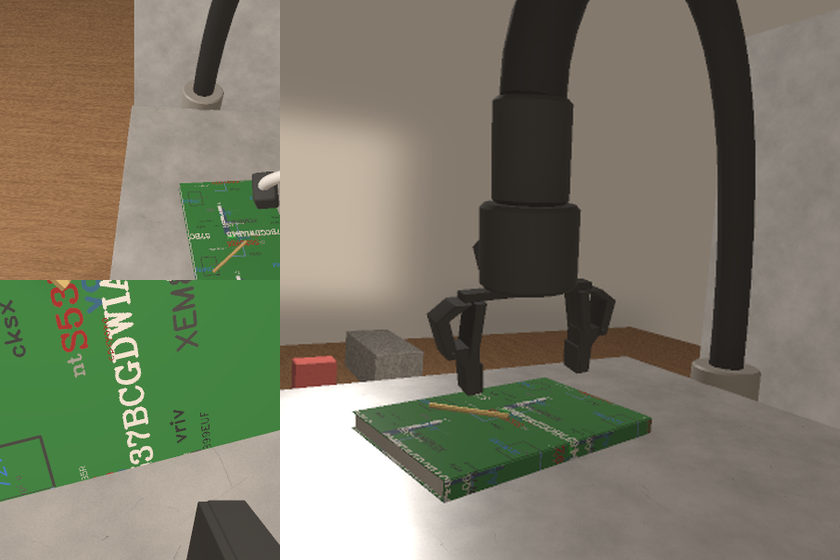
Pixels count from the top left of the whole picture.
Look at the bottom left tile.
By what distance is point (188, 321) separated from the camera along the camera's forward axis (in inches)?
5.48

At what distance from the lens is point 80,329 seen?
5.12 inches

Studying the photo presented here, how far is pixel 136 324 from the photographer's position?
135 mm

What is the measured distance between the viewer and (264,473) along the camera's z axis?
7.39 inches

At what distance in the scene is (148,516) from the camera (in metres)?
0.179

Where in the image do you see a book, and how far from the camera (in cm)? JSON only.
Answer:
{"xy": [43, 377], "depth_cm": 13.1}

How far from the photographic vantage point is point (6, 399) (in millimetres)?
130
